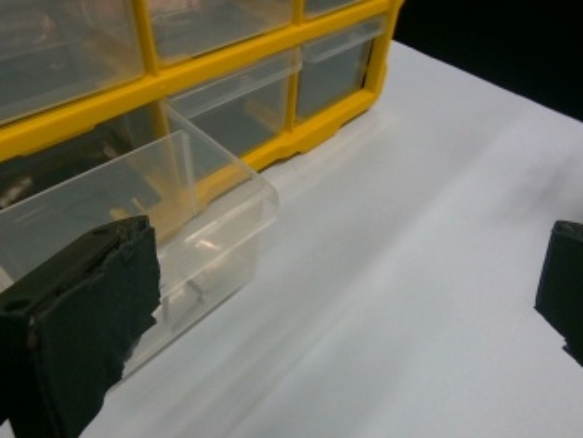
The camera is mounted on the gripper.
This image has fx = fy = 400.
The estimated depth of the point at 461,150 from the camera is 40 centimeters.
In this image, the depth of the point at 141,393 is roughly 23 centimeters.
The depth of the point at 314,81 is 35 centimeters.
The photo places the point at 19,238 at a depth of 19 centimeters.
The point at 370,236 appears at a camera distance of 32 centimeters.
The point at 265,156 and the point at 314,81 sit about 8 centimeters from each other.
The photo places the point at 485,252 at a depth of 32 centimeters.
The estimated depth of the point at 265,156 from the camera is 34 centimeters.
